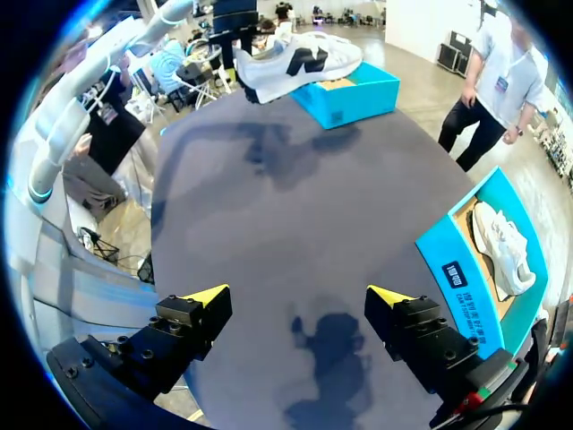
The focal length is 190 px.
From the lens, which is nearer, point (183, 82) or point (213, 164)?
point (213, 164)

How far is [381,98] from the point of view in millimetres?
481

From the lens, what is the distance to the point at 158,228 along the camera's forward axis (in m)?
0.466

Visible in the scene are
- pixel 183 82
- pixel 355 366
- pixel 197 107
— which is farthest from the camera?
pixel 197 107

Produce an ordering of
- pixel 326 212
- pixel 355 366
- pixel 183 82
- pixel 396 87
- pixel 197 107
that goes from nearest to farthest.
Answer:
pixel 355 366, pixel 326 212, pixel 396 87, pixel 183 82, pixel 197 107

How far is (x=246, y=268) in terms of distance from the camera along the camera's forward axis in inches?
15.26

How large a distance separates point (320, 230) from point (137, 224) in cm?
210.2

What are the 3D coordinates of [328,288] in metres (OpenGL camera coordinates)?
(0.057, -0.134, -0.349)

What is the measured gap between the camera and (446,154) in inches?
17.69

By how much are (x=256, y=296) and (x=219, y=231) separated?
18.2cm

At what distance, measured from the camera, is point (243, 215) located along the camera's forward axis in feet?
1.454

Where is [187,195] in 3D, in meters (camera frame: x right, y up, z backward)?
(-0.340, 0.075, -0.500)

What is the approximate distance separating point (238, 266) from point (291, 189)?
220 millimetres

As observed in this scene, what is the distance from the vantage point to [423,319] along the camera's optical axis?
6.6 centimetres

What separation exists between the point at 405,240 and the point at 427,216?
0.313 feet

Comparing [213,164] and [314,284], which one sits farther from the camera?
[213,164]

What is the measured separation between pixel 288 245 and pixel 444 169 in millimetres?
503

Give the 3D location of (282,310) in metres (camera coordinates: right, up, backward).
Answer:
(-0.033, -0.178, -0.342)

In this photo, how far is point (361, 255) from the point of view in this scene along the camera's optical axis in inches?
14.48

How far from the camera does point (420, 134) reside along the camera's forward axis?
1.616ft

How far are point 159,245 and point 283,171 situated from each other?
16.62 inches

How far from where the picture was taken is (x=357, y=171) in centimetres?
45.5

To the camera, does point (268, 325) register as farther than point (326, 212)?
No
